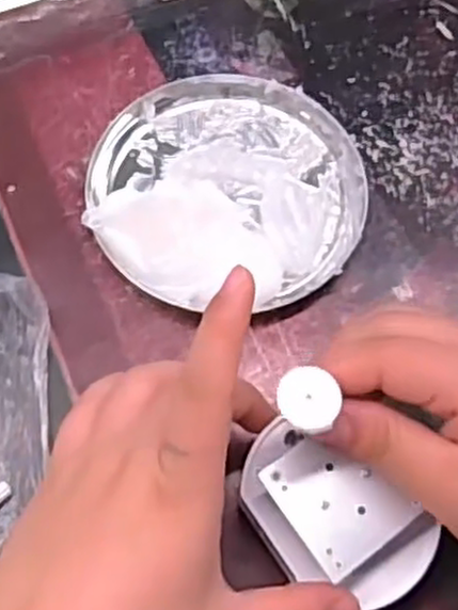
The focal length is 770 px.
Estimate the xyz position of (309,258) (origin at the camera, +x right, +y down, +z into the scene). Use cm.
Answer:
(3.7, -2.3, 35.4)

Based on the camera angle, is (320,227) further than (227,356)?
Yes

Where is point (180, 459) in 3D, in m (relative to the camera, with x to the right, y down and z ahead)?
(-0.014, 0.045, 0.239)

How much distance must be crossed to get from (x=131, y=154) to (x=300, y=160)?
0.08 metres

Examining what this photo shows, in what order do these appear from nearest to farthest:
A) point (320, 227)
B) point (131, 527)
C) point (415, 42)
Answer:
point (131, 527) < point (320, 227) < point (415, 42)

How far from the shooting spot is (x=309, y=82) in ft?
1.30

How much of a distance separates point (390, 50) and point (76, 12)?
17.6 centimetres

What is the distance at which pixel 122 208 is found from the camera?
33.5 cm

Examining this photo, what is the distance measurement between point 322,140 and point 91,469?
207 mm

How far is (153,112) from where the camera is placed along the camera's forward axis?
1.249 ft

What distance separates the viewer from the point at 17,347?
13.03 inches

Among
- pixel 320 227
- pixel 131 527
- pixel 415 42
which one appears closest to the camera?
pixel 131 527

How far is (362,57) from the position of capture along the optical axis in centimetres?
40.6

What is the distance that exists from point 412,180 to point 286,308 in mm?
96

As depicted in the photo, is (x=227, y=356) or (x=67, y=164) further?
(x=67, y=164)

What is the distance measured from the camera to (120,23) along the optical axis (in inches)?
16.06

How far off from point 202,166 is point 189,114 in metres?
0.03

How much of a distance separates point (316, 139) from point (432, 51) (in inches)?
3.63

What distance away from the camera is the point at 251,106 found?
38.9 centimetres

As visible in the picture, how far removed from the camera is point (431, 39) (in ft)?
1.36

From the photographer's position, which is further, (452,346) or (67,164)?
(67,164)

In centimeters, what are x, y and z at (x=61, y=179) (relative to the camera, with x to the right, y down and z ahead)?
(-8.1, -6.2, 36.8)

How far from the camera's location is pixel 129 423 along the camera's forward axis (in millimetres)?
258
